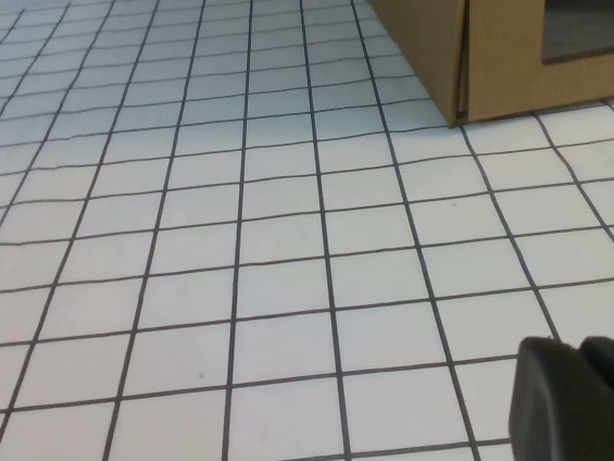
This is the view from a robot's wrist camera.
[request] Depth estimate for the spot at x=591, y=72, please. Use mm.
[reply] roughly 423 mm
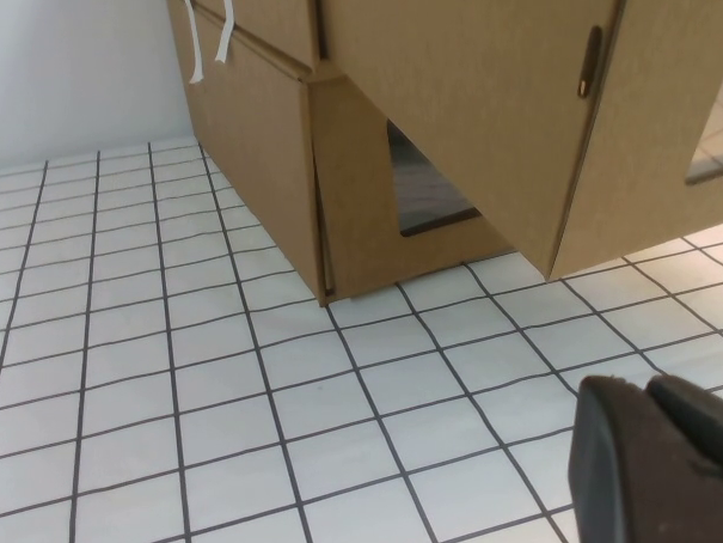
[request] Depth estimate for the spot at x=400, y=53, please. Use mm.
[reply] roughly 292 mm
